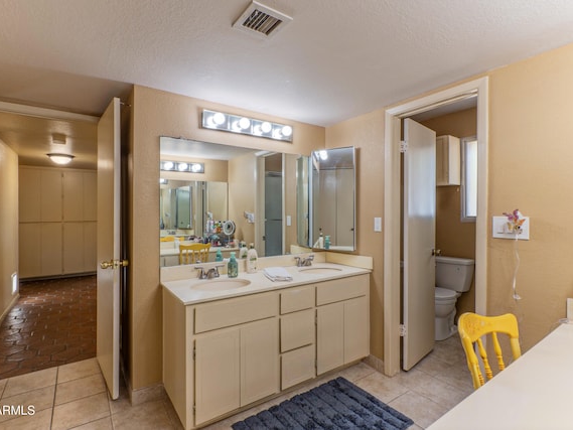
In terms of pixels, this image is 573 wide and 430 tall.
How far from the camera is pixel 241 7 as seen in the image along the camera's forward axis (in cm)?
130

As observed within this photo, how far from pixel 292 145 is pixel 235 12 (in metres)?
1.57

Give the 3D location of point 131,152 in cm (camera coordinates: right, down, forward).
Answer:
(-111, -45, 214)

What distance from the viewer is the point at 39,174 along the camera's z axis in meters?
5.52

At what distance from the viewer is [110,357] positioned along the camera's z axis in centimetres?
210

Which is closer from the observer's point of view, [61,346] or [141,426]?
[141,426]

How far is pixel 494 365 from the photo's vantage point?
1.92 metres

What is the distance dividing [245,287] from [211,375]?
1.80 feet

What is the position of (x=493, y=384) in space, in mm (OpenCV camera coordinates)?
(678, 553, 989)

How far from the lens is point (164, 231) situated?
2.21m

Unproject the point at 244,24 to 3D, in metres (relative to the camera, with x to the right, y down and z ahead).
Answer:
(-0.20, -0.89, 1.40)

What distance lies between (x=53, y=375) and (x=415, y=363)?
298 cm

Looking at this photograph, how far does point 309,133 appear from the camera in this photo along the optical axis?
2.96m

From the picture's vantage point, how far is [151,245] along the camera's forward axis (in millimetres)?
2141

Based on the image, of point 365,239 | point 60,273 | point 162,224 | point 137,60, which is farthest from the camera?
point 60,273

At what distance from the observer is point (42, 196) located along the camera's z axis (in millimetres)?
5549

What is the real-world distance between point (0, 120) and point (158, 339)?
2666mm

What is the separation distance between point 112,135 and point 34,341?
8.06 feet

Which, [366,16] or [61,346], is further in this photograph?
[61,346]

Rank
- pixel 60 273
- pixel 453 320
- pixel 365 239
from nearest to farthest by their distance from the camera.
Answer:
pixel 365 239, pixel 453 320, pixel 60 273

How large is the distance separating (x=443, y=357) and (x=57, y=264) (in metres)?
6.46

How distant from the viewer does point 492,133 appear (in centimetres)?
189

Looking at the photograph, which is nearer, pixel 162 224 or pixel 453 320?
pixel 162 224
